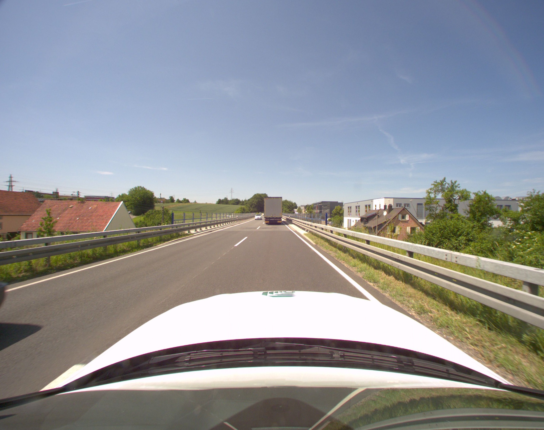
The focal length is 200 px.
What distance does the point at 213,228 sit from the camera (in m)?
21.2

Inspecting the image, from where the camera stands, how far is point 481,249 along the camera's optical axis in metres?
13.8

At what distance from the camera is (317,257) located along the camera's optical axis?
7.24 metres

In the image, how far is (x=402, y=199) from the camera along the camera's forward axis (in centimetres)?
7635

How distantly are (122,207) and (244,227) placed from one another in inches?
1297

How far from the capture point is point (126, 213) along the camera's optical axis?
4302 cm

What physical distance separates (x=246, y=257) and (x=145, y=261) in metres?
3.50

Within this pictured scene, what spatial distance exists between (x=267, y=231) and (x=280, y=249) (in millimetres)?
9612

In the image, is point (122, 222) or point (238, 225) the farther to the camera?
point (122, 222)

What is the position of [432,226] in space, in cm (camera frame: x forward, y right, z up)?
(1734, 1334, -110)

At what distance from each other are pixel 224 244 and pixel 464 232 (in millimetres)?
17927

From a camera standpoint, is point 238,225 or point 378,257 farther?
point 238,225

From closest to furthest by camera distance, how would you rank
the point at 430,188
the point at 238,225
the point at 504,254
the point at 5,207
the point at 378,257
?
1. the point at 378,257
2. the point at 504,254
3. the point at 430,188
4. the point at 238,225
5. the point at 5,207

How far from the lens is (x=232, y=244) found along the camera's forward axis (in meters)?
10.7

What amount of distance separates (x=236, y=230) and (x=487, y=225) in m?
21.4

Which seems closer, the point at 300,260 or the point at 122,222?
the point at 300,260

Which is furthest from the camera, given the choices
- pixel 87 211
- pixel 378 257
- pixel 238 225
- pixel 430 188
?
pixel 87 211

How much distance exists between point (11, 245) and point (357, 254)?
26.0 ft

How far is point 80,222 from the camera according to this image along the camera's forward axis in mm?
37831

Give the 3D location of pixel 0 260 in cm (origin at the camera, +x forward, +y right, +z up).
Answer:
(267, -361, -60)

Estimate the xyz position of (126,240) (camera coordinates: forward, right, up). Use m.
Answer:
(8.95, -6.57, -1.17)

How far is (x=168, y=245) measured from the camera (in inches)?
422

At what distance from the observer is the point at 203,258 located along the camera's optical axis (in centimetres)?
729
